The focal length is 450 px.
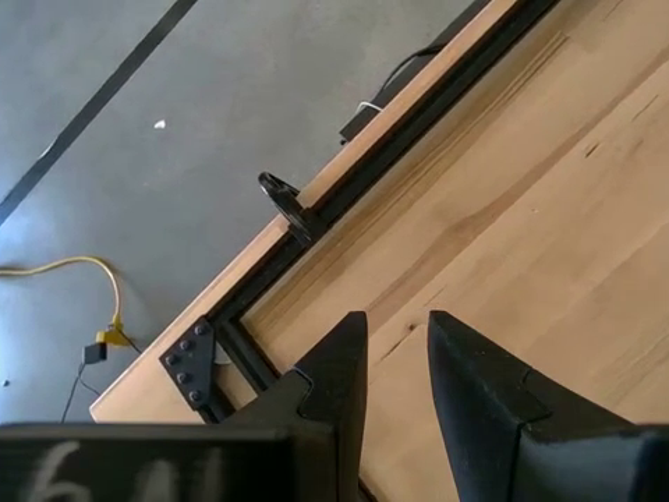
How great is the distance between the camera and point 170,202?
5.096 feet

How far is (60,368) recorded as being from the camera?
162.0 cm

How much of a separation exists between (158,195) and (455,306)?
1.42 meters

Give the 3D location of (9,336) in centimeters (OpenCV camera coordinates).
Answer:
(-120.5, 31.9, 173.0)

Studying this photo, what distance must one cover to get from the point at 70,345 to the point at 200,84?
101.4 centimetres

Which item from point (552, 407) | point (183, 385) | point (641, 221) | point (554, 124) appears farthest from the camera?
point (183, 385)

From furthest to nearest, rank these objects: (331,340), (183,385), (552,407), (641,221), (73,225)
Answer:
(73,225) → (183,385) → (641,221) → (331,340) → (552,407)

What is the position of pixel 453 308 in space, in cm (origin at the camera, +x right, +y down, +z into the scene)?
(9.8, 4.7, 36.3)

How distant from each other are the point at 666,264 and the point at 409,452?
24.4 cm

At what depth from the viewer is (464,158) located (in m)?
0.38

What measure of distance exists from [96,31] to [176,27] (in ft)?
1.22

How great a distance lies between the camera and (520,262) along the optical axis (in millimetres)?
350

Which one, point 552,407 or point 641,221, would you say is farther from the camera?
point 641,221

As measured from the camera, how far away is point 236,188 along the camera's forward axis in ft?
4.82

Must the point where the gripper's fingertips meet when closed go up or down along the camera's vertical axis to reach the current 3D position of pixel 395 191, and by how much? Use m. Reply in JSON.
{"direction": "up", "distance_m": 0.072}

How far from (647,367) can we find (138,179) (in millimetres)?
1625

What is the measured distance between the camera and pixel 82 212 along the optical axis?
168.4 centimetres

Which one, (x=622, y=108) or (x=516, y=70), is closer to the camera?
(x=622, y=108)

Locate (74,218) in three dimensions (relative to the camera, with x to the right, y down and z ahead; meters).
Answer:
(-0.945, -0.119, 1.694)

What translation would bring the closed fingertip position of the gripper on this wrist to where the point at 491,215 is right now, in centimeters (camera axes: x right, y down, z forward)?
(11.2, -4.9, 25.4)

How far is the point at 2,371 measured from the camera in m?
1.72

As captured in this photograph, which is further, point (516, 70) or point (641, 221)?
point (516, 70)

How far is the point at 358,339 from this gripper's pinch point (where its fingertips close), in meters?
0.02

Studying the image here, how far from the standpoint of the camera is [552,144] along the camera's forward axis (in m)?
0.35

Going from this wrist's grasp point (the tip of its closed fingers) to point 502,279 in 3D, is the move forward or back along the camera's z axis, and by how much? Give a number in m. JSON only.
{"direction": "forward", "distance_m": 0.244}

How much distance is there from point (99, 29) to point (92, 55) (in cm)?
10.2

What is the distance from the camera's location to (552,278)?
1.116ft
